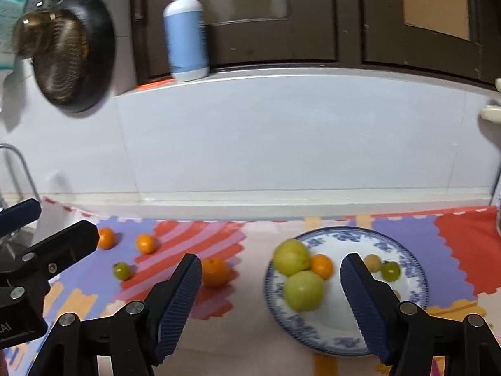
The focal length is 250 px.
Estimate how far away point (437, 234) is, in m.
0.364
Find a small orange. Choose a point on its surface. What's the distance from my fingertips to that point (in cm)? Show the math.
Where the fingertips would meet: pixel (273, 258), depth: about 12.9 cm
Small orange: pixel (322, 266), depth: about 30.8 cm
Forward = object depth - fingertip depth = 30.8 - 12.9 = 17.9 cm
Right of the fingertips: about 6.4 cm
Down from the fingertips: about 6.2 cm
Total distance = sqrt(forward^2 + right^2 + down^2) = sqrt(17.9^2 + 6.4^2 + 6.2^2) = 20.0 cm
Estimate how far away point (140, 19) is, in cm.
33.4
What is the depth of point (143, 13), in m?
0.326
